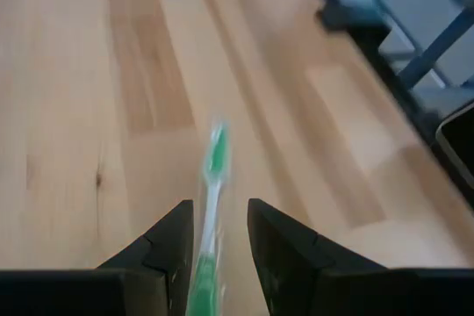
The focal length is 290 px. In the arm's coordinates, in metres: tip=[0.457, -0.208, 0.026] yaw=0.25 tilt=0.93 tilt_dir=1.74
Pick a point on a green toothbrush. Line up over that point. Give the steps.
Green toothbrush: at (202, 299)
Going straight down, the gripper lands at: (212, 234)
Error right in the image ≈ -0.005 m
Error up in the image ≈ -0.028 m
Image right, in the arm's axes = (cos(yaw), sin(yaw)) = (cos(0.25), sin(0.25)) = (0.969, 0.247)
Image up, in the arm's axes = (-sin(yaw), cos(yaw)) = (-0.247, 0.969)
Move = error right × image right + error up × image up = -0.005 × (0.969, 0.247) + (-0.028) × (-0.247, 0.969) = (0.002, -0.028) m
New position = tip + move = (0.457, -0.208) + (0.002, -0.028) = (0.459, -0.236) m
Distance to move = √(0.002² + (-0.028)²) = 0.028 m
Lined up before the move (within 0.02 m)? 0.028 ≥ 0.02, so no
